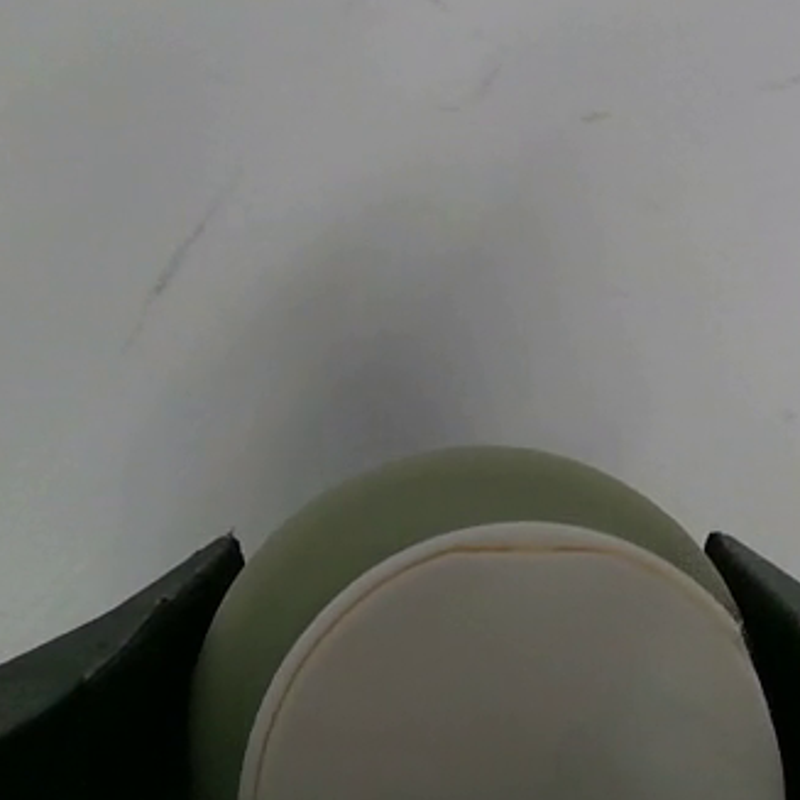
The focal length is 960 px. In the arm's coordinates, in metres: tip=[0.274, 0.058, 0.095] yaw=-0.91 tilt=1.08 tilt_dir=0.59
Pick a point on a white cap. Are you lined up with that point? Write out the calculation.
White cap: at (514, 774)
Spot straight below the gripper: (476, 559)
Error right in the image ~ -0.005 m (measured parallel to the ground, though from here the point appears right of the landing spot)
Error up in the image ~ -0.023 m
Image right, in the arm's axes = (cos(yaw), sin(yaw)) = (cos(-0.91), sin(-0.91)) = (0.614, -0.790)
Image up, in the arm's axes = (-sin(yaw), cos(yaw)) = (0.790, 0.614)
Move = error right * image right + error up * image up = -0.005 * (0.614, -0.790) + (-0.023) * (0.790, 0.614) = (-0.021, -0.010) m
New position = tip + move = (0.274, 0.058) + (-0.021, -0.010) = (0.253, 0.048) m
Length of the move = sqrt((-0.021)**2 + (-0.010)**2) = 0.023 m
Lined up (within 0.02 m)? 0.023 >= 0.02, so no
